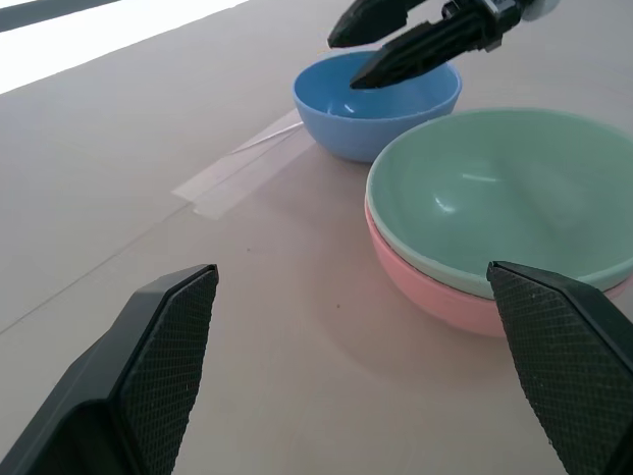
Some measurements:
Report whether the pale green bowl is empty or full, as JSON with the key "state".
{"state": "empty"}
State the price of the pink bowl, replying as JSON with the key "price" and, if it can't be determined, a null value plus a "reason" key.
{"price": null, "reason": "The price can't be told from the photo."}
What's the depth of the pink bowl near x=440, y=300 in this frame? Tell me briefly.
About 18.2 cm.
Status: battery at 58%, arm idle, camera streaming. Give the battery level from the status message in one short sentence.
The battery is at 58%.
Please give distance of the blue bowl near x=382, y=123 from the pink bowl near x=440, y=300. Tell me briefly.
It comes to 14.9 cm.
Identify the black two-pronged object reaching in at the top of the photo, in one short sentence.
It looks like another robot gripper.
